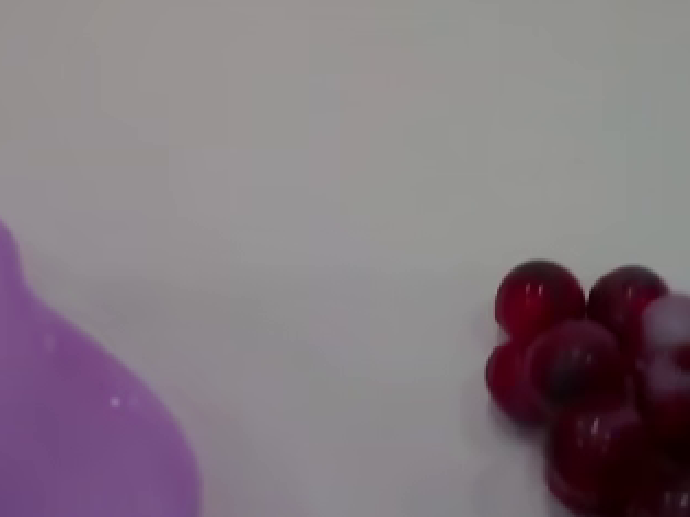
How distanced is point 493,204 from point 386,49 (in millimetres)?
71

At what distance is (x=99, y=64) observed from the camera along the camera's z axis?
1.254ft

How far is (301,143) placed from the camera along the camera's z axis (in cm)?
35.1

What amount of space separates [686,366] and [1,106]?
211 millimetres

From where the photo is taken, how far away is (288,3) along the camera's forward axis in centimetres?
39.5

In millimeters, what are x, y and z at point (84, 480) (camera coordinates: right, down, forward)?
(-44, 37, 234)

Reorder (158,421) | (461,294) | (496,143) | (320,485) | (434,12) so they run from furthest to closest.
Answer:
1. (434,12)
2. (496,143)
3. (461,294)
4. (320,485)
5. (158,421)

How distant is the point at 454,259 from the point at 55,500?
11.6cm

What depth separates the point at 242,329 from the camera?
1.003ft

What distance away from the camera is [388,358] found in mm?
295

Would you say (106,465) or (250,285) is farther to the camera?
(250,285)

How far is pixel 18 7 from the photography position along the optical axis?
1.323 feet

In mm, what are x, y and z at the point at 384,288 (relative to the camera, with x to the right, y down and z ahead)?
(9, 7, 311)

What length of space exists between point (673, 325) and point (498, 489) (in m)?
0.049

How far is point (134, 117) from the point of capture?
1.196 feet

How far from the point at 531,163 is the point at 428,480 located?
101 mm

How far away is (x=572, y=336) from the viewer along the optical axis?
25.3cm

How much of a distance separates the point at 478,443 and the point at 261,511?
4.6cm

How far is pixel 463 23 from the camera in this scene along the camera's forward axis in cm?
38.1

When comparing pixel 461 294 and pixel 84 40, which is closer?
pixel 461 294

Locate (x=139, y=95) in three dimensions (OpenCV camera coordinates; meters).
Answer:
(-0.057, -0.045, 0.371)

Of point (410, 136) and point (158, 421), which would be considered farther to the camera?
point (410, 136)

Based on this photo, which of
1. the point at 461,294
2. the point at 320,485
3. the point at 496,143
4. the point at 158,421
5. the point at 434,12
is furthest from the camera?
the point at 434,12
